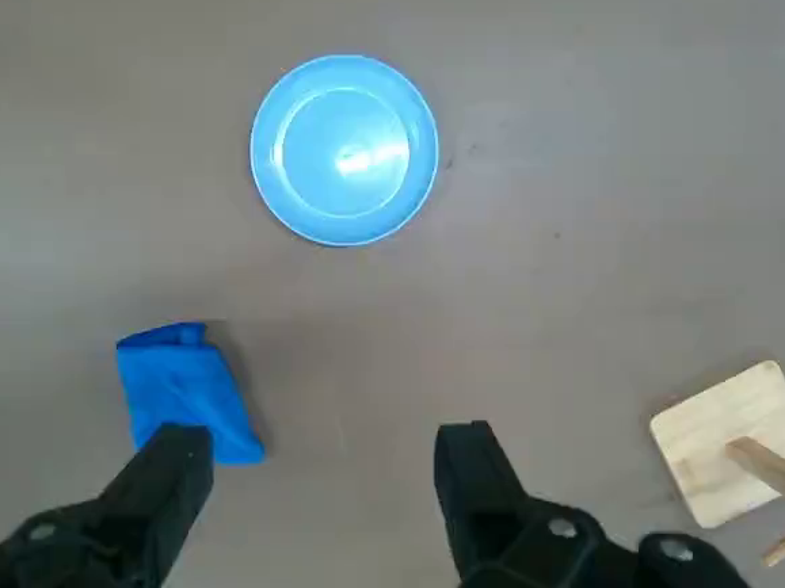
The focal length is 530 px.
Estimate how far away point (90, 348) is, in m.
0.60
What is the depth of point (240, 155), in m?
0.57
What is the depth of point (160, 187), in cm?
57.8
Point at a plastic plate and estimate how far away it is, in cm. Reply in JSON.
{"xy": [346, 149], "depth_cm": 56.6}
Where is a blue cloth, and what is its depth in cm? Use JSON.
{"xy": [180, 392], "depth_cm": 57.2}
